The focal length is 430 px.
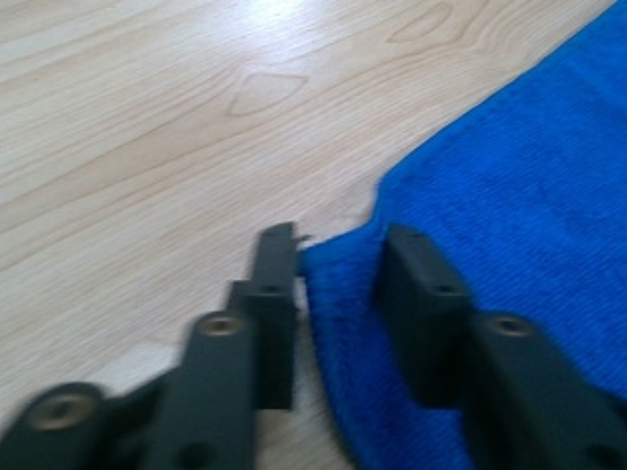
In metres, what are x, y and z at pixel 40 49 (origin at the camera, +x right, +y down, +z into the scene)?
(-0.094, -0.064, 0.141)

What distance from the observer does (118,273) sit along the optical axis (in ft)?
0.359

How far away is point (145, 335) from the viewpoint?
0.103 m

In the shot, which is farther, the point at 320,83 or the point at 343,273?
the point at 320,83

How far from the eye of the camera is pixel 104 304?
0.346 ft

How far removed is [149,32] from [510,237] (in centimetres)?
13.7

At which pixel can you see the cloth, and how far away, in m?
(565, 196), 0.117 m

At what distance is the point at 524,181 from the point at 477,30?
0.267 feet

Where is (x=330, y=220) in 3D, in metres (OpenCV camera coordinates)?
(0.005, -0.004, 0.123)

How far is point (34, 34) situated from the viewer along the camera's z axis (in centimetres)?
14.4

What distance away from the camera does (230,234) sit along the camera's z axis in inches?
4.64

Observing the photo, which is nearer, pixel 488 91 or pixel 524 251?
pixel 524 251

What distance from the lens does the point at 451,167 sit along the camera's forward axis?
0.120 meters

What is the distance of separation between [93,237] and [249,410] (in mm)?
83

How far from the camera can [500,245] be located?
0.340 ft

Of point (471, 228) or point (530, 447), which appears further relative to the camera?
point (471, 228)

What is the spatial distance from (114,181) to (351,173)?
70 mm

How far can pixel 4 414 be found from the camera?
9.2cm
